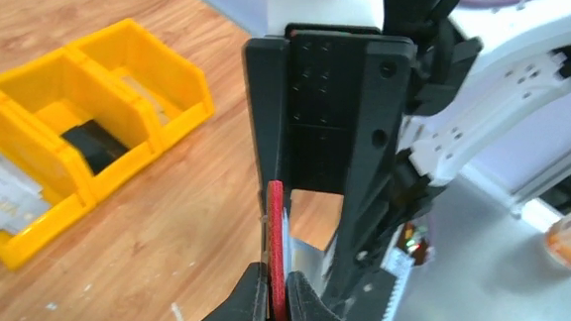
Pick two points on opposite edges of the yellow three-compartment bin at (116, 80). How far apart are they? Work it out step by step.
Actual size ~ 18.8 cm
Edges: (7, 71), (106, 197)
Apparent size = sqrt((106 - 7)**2 + (197 - 71)**2) = 160 px
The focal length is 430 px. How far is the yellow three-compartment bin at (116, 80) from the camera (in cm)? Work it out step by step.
Distance from the camera = focal length * actual size / apparent size = 430 * 18.8 / 160 = 50.5 cm
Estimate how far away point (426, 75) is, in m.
0.32
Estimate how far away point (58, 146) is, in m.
0.47
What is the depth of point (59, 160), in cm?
47.3
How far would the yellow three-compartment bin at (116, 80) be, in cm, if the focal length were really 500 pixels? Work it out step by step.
Distance from the camera = focal length * actual size / apparent size = 500 * 18.8 / 160 = 58.8 cm
